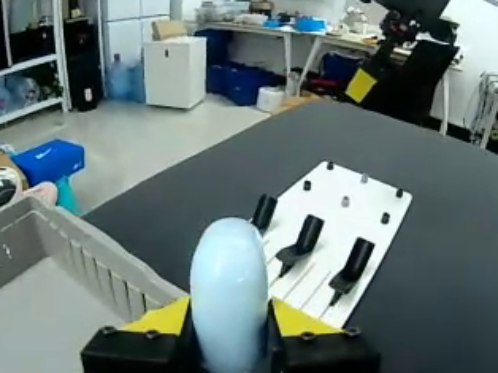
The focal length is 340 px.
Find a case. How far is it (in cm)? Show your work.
Location: (229, 289)
Edges: (191, 300), (269, 297)
Span in pixels = sqrt((269 - 191)^2 + (300 - 297)^2) = 78 px
Actual span: about 2.3 cm
Depth = focal length * actual span / span in pixels = 340 * 2.3 / 78 = 10.0 cm
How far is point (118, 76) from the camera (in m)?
3.066
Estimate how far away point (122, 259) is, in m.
0.240
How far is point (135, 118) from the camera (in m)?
2.784
